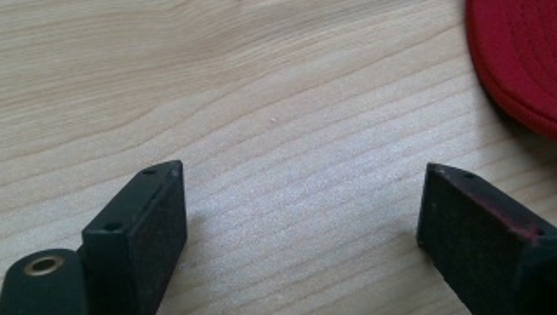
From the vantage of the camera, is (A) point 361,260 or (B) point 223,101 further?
(B) point 223,101

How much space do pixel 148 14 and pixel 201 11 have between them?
0.021 metres

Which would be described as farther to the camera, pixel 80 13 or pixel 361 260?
pixel 80 13

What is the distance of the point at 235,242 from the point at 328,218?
0.027 metres

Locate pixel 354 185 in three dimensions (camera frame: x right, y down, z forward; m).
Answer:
(0.023, 0.008, 0.114)

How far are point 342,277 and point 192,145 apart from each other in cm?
6.1

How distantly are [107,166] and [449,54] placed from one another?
128 mm

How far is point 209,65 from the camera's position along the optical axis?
0.138 m

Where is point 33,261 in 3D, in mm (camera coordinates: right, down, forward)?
(-40, 17, 60)

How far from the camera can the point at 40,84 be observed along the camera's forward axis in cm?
13.1

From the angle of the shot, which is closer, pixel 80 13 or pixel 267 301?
pixel 267 301

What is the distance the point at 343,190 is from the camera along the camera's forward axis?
0.113 meters

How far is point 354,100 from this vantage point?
131 millimetres

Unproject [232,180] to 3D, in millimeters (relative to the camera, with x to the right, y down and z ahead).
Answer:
(-14, 7, 114)

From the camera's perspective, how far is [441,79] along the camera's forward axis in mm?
137

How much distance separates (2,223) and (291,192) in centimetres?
8.4

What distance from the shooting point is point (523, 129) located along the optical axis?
0.416 ft

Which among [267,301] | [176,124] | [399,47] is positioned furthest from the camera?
[399,47]

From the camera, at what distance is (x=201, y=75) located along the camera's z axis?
135mm

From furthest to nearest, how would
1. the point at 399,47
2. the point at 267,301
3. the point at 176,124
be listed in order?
the point at 399,47 > the point at 176,124 > the point at 267,301

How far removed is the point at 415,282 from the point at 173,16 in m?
0.130

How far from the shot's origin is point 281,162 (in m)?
0.117

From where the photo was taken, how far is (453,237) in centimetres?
7.9
